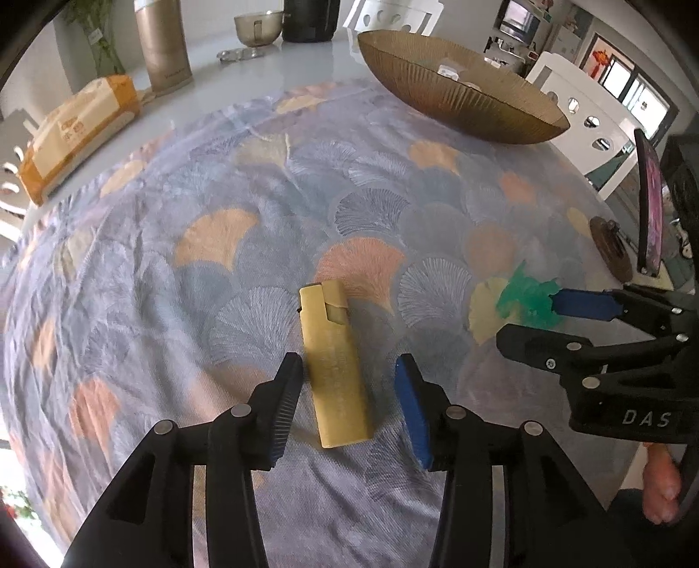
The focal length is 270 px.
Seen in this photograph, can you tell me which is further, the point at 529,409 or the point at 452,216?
the point at 452,216

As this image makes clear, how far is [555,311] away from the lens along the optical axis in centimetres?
13.8

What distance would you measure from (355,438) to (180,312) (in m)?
0.111

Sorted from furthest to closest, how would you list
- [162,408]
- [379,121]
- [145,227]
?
[379,121]
[145,227]
[162,408]

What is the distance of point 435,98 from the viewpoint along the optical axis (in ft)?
0.570

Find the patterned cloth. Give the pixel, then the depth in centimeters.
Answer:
[219,197], 16.3 centimeters

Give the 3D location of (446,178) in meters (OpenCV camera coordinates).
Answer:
(0.080, -0.093, 0.194)

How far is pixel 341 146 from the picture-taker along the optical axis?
0.644ft

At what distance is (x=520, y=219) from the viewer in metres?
0.187

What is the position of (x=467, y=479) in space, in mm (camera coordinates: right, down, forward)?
(30, 46, 50)

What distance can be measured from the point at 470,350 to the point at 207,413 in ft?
0.465

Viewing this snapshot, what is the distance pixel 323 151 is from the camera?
7.53 inches

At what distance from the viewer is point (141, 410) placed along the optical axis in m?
0.101

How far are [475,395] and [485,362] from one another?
20 millimetres

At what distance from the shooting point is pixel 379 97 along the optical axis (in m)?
0.246

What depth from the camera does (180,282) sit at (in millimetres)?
134

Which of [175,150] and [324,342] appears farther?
[175,150]

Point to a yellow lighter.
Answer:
(337, 363)
